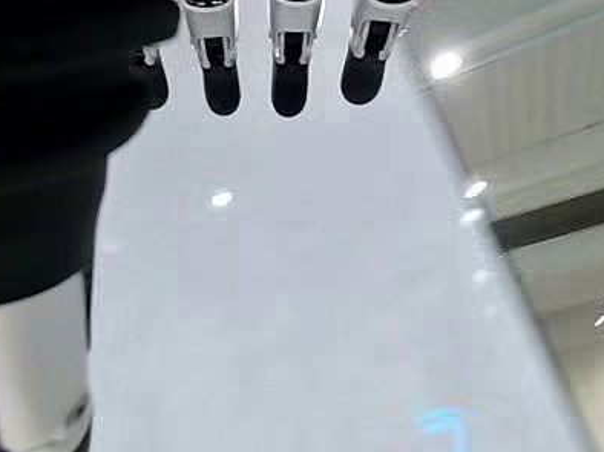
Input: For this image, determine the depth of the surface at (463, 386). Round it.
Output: roughly 47 centimetres
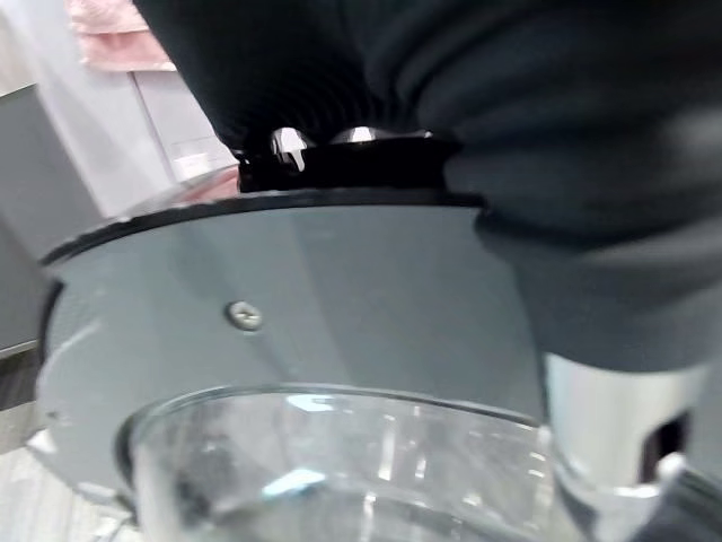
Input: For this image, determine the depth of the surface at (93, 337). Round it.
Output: roughly 12 centimetres
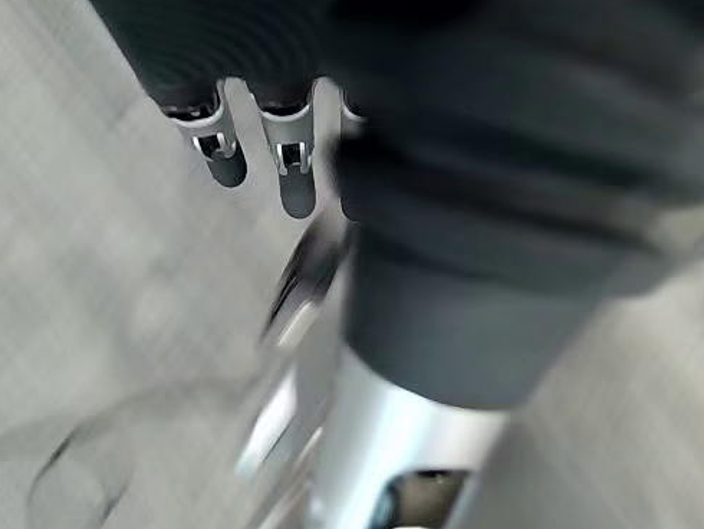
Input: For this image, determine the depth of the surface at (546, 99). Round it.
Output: roughly 12 centimetres
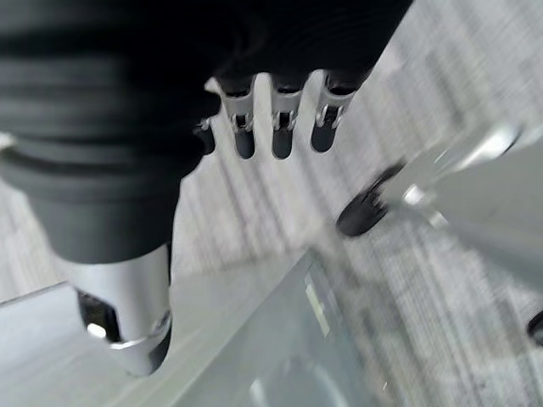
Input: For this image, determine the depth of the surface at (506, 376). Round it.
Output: roughly 52 centimetres
